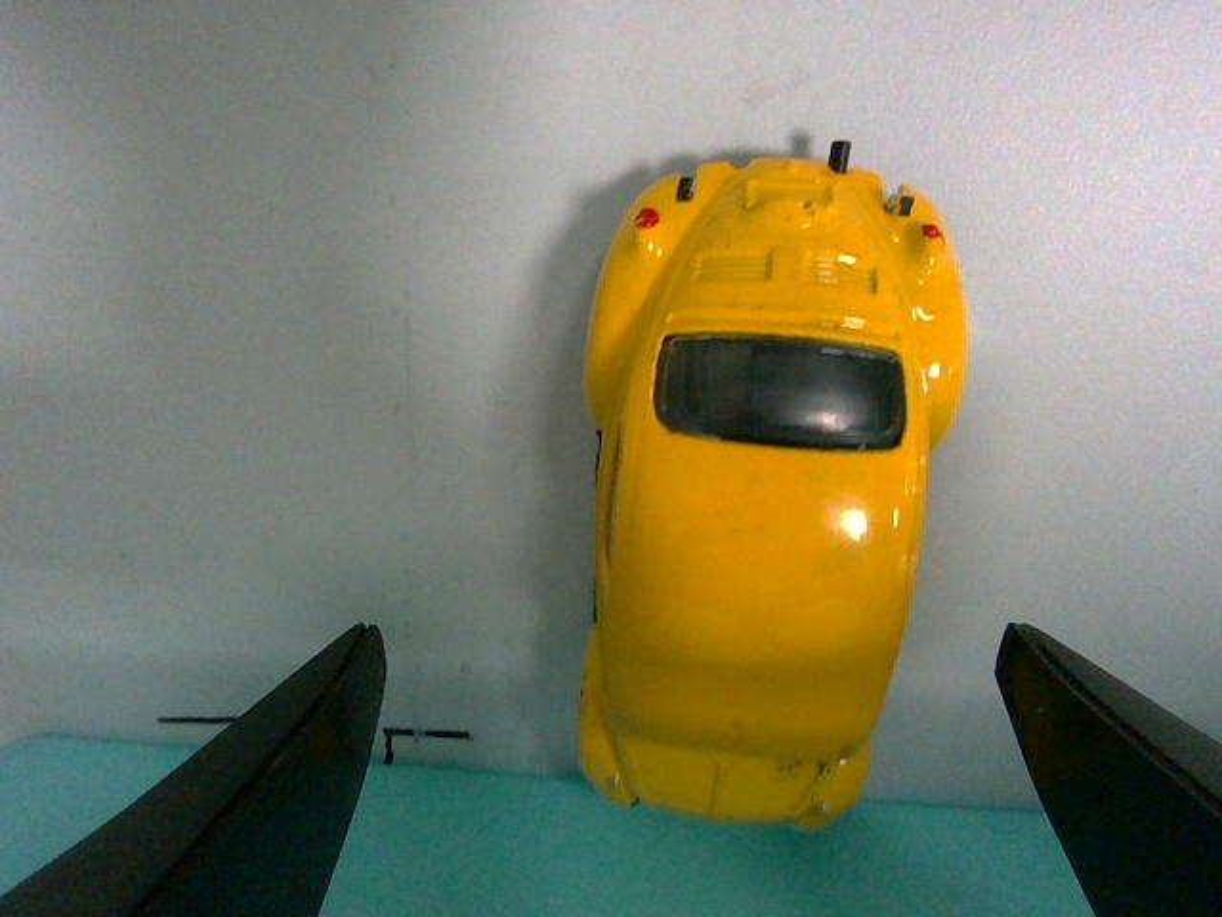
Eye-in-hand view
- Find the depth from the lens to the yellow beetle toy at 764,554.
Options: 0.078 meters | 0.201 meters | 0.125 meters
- 0.078 meters
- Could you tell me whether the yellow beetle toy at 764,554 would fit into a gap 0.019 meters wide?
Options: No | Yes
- No
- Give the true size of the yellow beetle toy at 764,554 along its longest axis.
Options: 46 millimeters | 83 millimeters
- 83 millimeters
